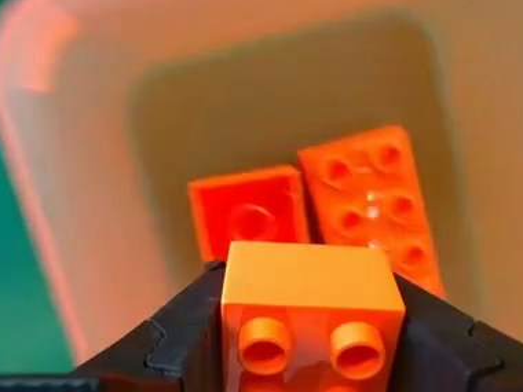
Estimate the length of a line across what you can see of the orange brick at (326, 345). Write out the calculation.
Actual size ≈ 3.1 cm
Edge pixels: (223, 345), (397, 345)
Size in the image = 397 − 223 = 174 px
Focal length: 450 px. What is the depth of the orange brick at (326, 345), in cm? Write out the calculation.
Depth = focal length × actual size ÷ size in the image = 450 × 3.1 ÷ 174 = 8.0 cm
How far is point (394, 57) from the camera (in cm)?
15.6
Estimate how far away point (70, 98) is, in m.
0.153
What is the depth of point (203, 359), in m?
0.069
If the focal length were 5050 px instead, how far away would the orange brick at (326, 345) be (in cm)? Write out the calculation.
Depth = focal length × actual size ÷ size in the image = 5050 × 3.1 ÷ 174 = 90.0 cm
